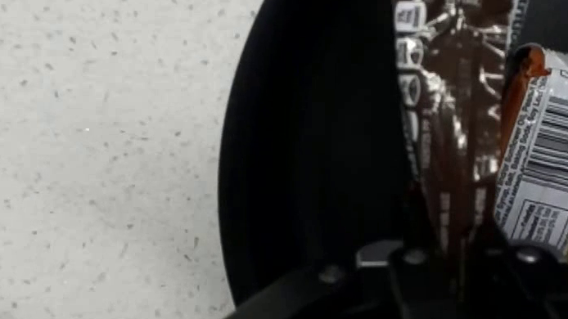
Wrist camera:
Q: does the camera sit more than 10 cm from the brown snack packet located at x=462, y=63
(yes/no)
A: yes
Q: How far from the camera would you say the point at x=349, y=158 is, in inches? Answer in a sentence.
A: In camera coordinates, the point at x=349, y=158 has a depth of 9.4 in.
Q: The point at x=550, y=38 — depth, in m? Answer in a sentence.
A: In camera coordinates, the point at x=550, y=38 has a depth of 0.219 m.
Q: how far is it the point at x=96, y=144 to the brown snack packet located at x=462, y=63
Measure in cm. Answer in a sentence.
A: Between the point at x=96, y=144 and the brown snack packet located at x=462, y=63, the distance is 17.8 cm.
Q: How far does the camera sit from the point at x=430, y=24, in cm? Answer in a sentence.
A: Relative to the camera, the point at x=430, y=24 sits at a depth of 13.2 cm.
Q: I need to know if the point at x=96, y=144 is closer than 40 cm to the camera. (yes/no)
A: yes
